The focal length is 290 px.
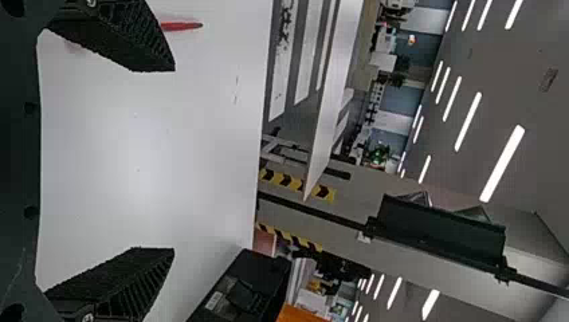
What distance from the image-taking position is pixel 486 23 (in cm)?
658.7

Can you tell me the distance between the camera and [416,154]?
1024.2cm

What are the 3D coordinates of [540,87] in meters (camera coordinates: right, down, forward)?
(3.057, -0.861, 3.451)

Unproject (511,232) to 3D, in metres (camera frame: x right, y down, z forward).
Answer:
(1.973, 0.636, 2.501)

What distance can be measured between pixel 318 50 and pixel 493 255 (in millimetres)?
3024

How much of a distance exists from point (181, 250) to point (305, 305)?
29.585ft

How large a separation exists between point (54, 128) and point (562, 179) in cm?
366.4

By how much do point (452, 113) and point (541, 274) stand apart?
19.008 feet

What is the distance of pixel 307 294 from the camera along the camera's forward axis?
860.8 centimetres

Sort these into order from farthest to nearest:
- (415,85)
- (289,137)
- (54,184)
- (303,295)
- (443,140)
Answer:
(415,85), (303,295), (443,140), (289,137), (54,184)

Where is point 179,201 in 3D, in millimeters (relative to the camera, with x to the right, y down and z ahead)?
(-176, 71, 485)

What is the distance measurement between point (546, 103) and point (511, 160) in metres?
0.754

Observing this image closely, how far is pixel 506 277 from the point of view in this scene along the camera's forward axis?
162.1 centimetres

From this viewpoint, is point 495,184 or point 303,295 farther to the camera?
point 303,295

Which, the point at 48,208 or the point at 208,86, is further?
the point at 208,86

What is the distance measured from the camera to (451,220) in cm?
176.6

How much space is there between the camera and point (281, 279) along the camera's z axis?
73.7 cm

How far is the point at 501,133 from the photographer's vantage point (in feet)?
13.828

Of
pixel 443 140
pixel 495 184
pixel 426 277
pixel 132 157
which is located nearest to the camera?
pixel 132 157

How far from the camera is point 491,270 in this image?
1647mm

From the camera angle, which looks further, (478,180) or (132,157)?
(478,180)

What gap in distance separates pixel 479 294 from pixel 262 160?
7.577 feet

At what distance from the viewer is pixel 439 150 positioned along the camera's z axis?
7.403 meters
